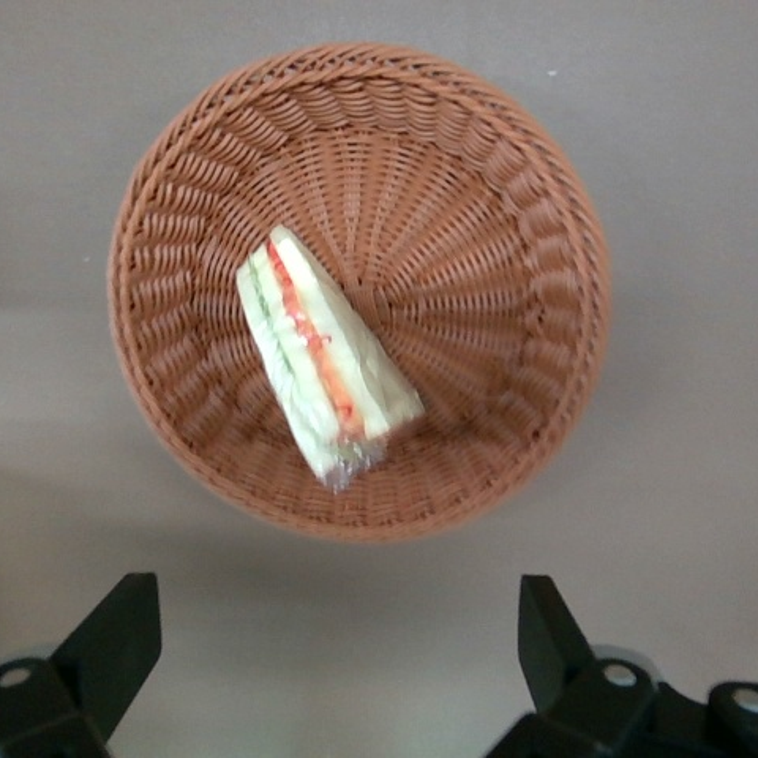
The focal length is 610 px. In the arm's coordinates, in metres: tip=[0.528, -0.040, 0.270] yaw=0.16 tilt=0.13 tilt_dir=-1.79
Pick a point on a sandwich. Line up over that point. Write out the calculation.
Sandwich: pixel (324, 357)
Spot straight below the gripper: (378, 405)
Gap right in the image ≈ -0.029 m
Gap up in the image ≈ 0.020 m
Image right, in the arm's axes = (cos(yaw), sin(yaw)) = (cos(0.16), sin(0.16)) = (0.987, 0.159)
Image up, in the arm's axes = (-sin(yaw), cos(yaw)) = (-0.159, 0.987)
Move = gap right × image right + gap up × image up = -0.029 × (0.987, 0.159) + 0.020 × (-0.159, 0.987) = (-0.032, 0.015) m
Target = tip + move = (0.528, -0.040) + (-0.032, 0.015) = (0.496, -0.025) m
Length of the move = √((-0.032)² + 0.015²) = 0.035 m
Lined up before the move (within 0.02 m)? 0.035 ≥ 0.02, so no
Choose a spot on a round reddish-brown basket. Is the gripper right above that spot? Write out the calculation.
Round reddish-brown basket: pixel (514, 239)
Spot straight below the gripper: (378, 405)
Gap right in the image ≈ 0.079 m
Gap up in the image ≈ 0.076 m
Image right, in the arm's axes = (cos(yaw), sin(yaw)) = (cos(0.16), sin(0.16)) = (0.987, 0.159)
Image up, in the arm's axes = (-sin(yaw), cos(yaw)) = (-0.159, 0.987)
Move = gap right × image right + gap up × image up = 0.079 × (0.987, 0.159) + 0.076 × (-0.159, 0.987) = (0.066, 0.088) m
Target = tip + move = (0.528, -0.040) + (0.066, 0.088) = (0.594, 0.048) m
Length of the move = √(0.066² + 0.088²) = 0.110 m
Lined up (within 0.02 m)? 0.110 ≥ 0.02, so no
